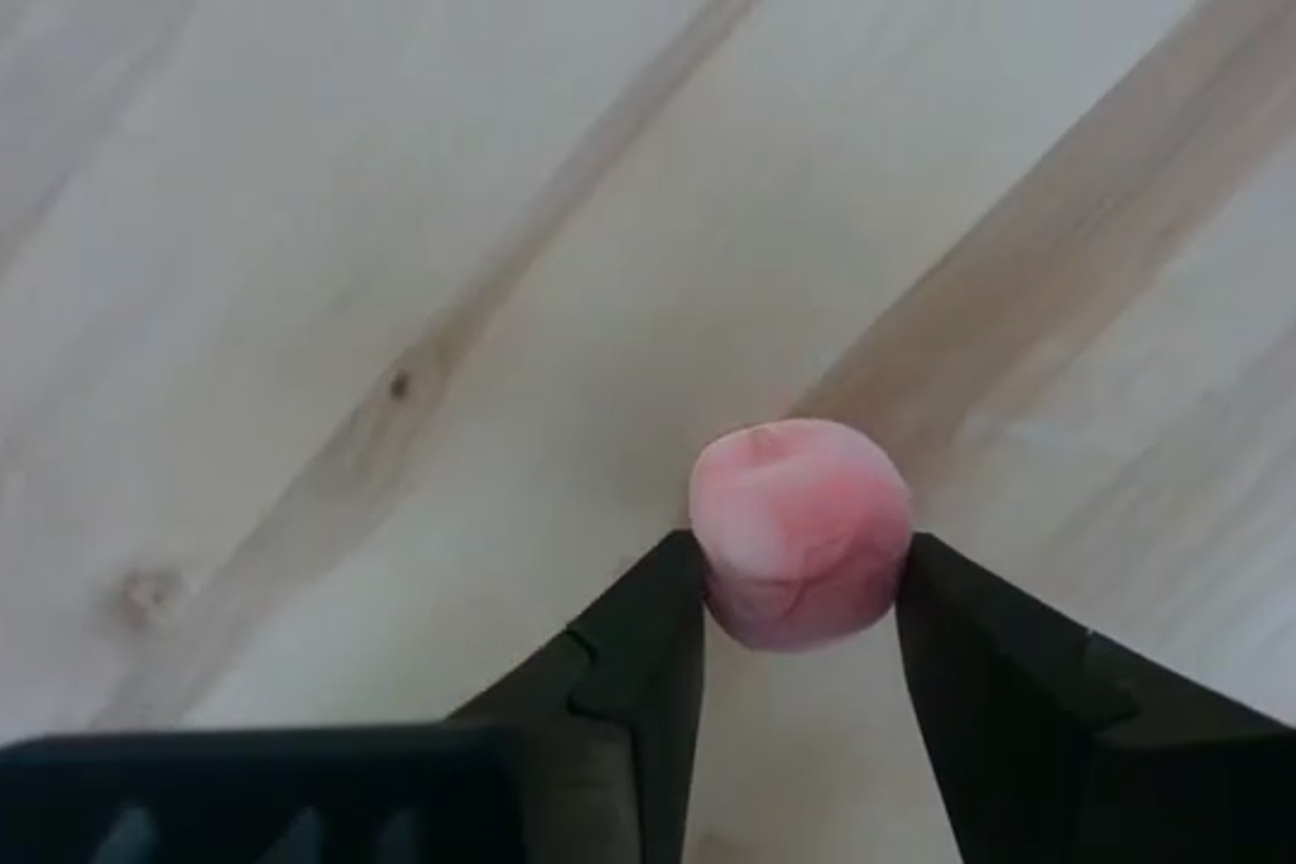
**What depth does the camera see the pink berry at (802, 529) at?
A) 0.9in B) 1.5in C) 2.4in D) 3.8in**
D

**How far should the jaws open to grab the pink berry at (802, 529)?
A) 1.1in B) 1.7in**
A

